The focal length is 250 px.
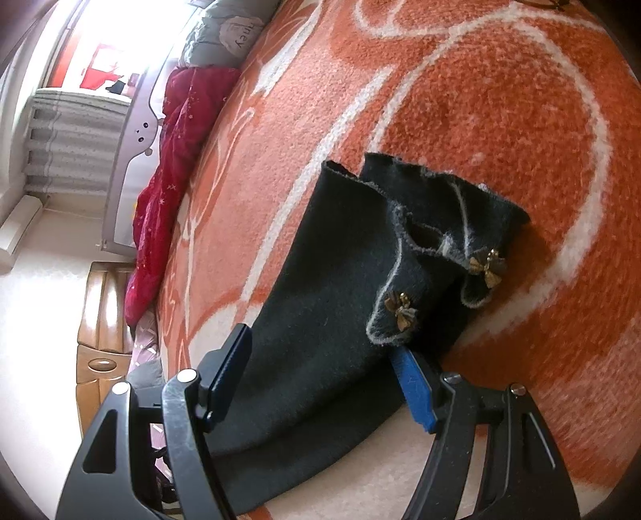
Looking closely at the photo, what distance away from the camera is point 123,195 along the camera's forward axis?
4.224 ft

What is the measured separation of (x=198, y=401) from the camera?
7.1 cm

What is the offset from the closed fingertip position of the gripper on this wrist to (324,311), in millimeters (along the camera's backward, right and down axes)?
(-24, 3, -7)

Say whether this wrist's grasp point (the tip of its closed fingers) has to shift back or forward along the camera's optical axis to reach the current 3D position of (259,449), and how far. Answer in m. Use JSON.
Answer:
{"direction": "forward", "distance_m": 0.063}

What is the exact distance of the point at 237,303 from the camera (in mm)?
312

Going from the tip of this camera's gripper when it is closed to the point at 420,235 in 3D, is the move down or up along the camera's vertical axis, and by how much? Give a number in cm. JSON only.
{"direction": "up", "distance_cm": 4.9}

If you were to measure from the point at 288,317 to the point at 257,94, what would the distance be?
1.453 feet

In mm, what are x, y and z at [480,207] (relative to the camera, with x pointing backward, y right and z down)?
(-87, 69, -24)

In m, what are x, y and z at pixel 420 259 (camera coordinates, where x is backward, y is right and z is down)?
(-0.092, 0.040, -0.002)

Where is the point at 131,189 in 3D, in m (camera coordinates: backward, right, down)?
(-1.296, -1.291, -0.519)

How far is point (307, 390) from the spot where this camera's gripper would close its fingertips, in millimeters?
51

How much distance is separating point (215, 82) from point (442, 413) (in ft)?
2.84

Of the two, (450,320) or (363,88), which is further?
(363,88)

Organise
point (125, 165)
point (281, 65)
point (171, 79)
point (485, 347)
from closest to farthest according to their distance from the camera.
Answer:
point (485, 347), point (281, 65), point (171, 79), point (125, 165)

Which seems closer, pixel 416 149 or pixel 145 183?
pixel 416 149

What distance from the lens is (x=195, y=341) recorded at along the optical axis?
0.48 meters

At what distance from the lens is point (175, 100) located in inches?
30.29

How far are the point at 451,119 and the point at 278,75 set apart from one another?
366mm

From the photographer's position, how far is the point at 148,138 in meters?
1.14

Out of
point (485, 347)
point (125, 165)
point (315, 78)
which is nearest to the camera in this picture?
point (485, 347)

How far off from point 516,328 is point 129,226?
207.8 centimetres

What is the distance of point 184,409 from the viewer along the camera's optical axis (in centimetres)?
5.9

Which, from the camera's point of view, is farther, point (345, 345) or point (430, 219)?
point (345, 345)

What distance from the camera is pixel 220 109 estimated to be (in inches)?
24.27

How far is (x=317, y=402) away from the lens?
0.14m

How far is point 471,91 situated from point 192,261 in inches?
23.74

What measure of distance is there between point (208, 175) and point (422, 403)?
632 mm
